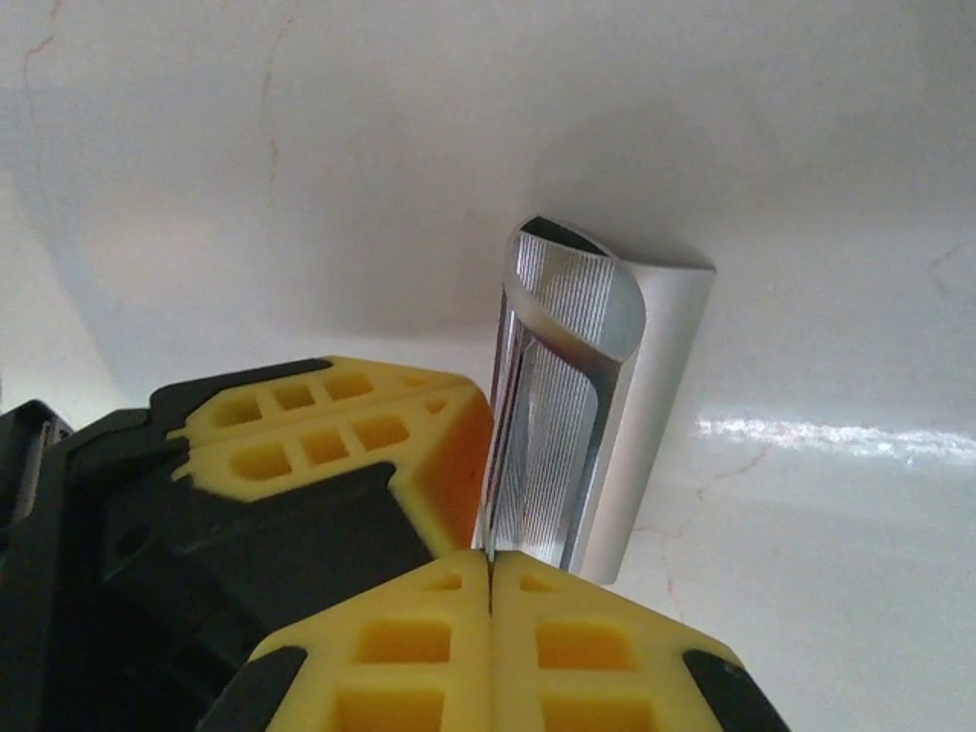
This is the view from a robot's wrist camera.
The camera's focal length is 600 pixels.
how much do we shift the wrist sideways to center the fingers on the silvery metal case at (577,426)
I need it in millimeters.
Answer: right 18
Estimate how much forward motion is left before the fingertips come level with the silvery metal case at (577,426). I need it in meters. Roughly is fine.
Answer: 0.04
